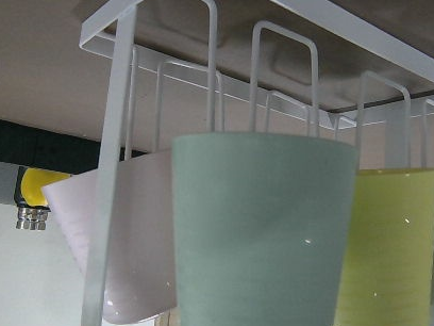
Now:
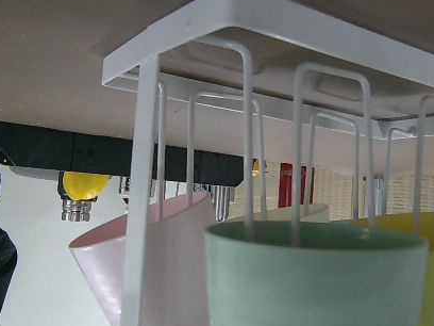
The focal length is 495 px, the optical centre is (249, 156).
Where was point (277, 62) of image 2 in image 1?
[238, 32]
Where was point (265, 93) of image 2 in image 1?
[227, 73]
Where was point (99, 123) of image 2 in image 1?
[65, 114]
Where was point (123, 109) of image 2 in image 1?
[92, 94]
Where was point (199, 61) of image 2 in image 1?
[169, 30]
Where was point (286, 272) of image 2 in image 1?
[241, 151]
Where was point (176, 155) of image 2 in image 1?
hidden
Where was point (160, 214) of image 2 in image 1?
[128, 161]
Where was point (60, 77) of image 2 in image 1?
[36, 48]
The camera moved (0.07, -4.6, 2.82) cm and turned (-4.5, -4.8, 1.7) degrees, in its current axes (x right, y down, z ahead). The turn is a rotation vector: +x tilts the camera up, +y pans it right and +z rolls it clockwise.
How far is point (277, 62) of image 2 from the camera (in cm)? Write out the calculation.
Same point in image 1: (238, 32)
Lens distortion: small
Without the rotation = (238, 32) rotated by (4.5, 4.8, -1.7) degrees = (275, -11)
Disparity in y = -11 - 62 = -73 px
Pixels from centre = -11 - 156 = -167 px
Depth = (focal length * move down - pixels from centre * move ahead) / disparity = (495 * (-4.6) - (-167) * 2.82) / (-73) = (-2277 - (-470.94)) / (-73) = -1806.06 / (-73) = 24.7 cm
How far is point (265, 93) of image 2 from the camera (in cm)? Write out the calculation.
Same point in image 1: (227, 73)
Lens distortion: small
Without the rotation = (227, 73) rotated by (4.5, 4.8, -1.7) degrees = (265, 33)
Disparity in y = 33 - 93 = -60 px
Pixels from centre = 33 - 156 = -123 px
Depth = (focal length * move down - pixels from centre * move ahead) / disparity = (495 * (-4.6) - (-123) * 2.82) / (-60) = (-2277 - (-346.86)) / (-60) = -1930.14 / (-60) = 32.2 cm
